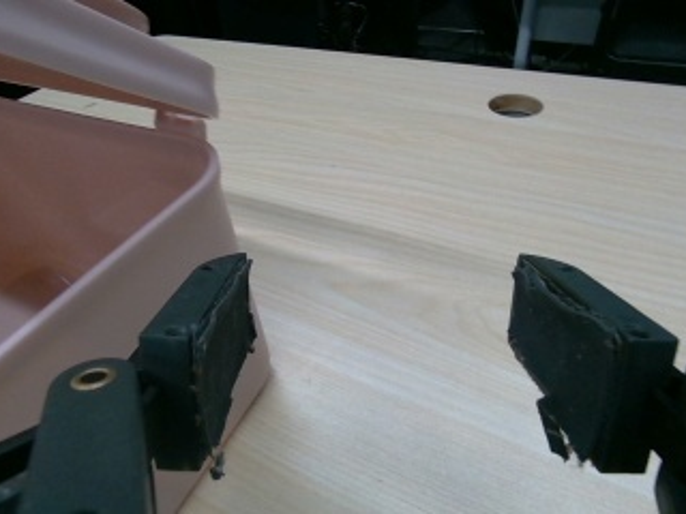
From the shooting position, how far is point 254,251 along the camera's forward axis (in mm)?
315

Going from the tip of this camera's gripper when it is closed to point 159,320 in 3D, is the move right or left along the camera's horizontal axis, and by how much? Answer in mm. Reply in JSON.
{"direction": "left", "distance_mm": 37}

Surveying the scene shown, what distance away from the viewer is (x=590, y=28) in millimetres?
1444

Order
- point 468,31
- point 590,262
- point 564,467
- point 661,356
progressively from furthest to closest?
point 468,31 → point 590,262 → point 564,467 → point 661,356

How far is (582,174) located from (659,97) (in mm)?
161

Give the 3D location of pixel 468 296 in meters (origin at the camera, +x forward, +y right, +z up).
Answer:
(0.272, 0.073, -0.023)

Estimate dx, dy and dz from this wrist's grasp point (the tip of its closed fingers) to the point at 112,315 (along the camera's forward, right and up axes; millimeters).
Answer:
(19, -73, -10)

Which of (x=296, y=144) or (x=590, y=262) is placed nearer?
(x=590, y=262)

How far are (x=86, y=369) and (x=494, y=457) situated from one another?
186mm

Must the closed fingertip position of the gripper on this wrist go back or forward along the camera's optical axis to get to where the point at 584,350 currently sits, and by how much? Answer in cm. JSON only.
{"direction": "back", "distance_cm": 3.6}

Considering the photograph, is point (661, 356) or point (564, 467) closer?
point (661, 356)

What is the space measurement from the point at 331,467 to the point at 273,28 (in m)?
1.680

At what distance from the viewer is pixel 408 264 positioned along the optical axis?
0.296 meters

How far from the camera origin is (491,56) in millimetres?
2042

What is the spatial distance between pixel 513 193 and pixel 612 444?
0.290 m

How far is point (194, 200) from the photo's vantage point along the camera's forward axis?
146 mm

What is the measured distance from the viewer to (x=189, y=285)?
86 mm

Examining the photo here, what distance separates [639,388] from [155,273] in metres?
0.125

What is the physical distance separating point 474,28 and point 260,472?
2.257m

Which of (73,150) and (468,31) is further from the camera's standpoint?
(468,31)

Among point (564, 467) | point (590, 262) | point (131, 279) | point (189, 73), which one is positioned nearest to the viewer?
point (131, 279)

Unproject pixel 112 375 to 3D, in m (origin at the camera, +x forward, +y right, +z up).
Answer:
(0.065, -0.032, -0.017)

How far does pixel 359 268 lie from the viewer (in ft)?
0.971

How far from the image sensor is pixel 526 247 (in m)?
0.298

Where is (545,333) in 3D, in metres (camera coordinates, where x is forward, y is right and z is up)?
(0.088, 0.038, -0.014)

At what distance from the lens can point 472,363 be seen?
23.9 centimetres

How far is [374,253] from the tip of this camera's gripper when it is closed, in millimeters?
193
